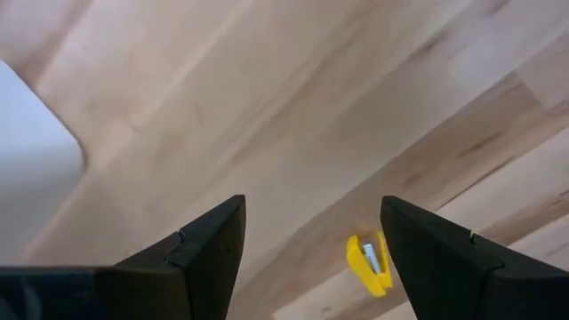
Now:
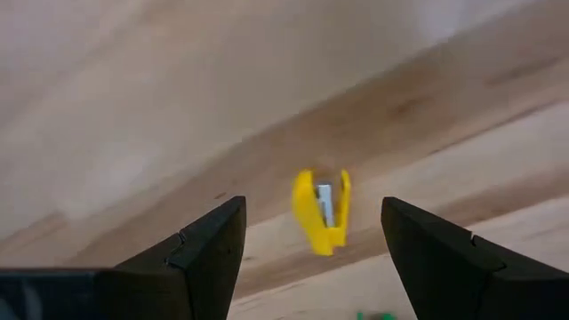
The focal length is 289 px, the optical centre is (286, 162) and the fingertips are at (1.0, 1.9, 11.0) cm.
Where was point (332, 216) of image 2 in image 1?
[378, 265]
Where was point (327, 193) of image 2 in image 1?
[370, 249]
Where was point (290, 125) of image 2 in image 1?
[335, 207]
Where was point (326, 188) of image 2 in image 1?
[369, 247]
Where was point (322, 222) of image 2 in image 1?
[372, 271]
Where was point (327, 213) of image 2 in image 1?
[374, 264]
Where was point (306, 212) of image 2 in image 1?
[359, 266]
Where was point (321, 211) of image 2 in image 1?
[369, 263]
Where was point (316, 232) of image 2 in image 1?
[369, 279]
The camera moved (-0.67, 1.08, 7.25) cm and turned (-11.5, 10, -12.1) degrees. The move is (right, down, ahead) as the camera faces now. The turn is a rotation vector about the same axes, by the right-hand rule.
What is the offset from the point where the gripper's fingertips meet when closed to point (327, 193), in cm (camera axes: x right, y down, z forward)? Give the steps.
Match in image 1: (370, 249)
Lens distortion: small
Without the rotation = (370, 249) rotated by (11.5, -10, 12.1) degrees = (303, 197)
Parallax in x = 303 - 327 = -24 px
Pixels from centre = 303 - 286 = 17 px
Depth = (focal length * move right - pixels from centre * move ahead) / parallax = (289 * (-0.67) - 17 * 7.25) / (-24) = (-193.63 - 123.25) / (-24) = -316.88 / (-24) = 13.2 cm
Right of the camera = (x - centre x) * depth / focal length = (327 - 286) * 13.2 / 289 = 1.9 cm
Down from the camera = (y - centre y) * depth / focal length = (193 - 162) * 13.2 / 289 = 1.4 cm
From the fingertips = (right, down, depth) - fingertips = (1.9, 1.4, 13.2) - (1.0, 1.9, 11.0) = (0.9, -0.5, 2.2) cm
Between the fingers? no
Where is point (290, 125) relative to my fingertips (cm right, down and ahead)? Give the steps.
Match in image 1: (335, 207)
Lens distortion: small
Without the rotation = (335, 207) rotated by (11.5, -10, 12.1) degrees = (280, 152)
Parallax in y = 152 - 125 = 27 px
Pixels from centre = 152 - 162 = -10 px
Depth = (focal length * move down - pixels from centre * move ahead) / parallax = (289 * 1.08 - (-10) * 7.25) / 27 = (312.12 - (-72.5)) / 27 = 384.62 / 27 = 14.2 cm
Right of the camera = (x - centre x) * depth / focal length = (290 - 286) * 14.2 / 289 = 0.2 cm
Down from the camera = (y - centre y) * depth / focal length = (125 - 162) * 14.2 / 289 = -1.8 cm
From the fingertips = (right, down, depth) - fingertips = (0.2, -1.8, 14.2) - (1.0, 1.9, 11.0) = (-0.8, -3.7, 3.2) cm
Between the fingers? no
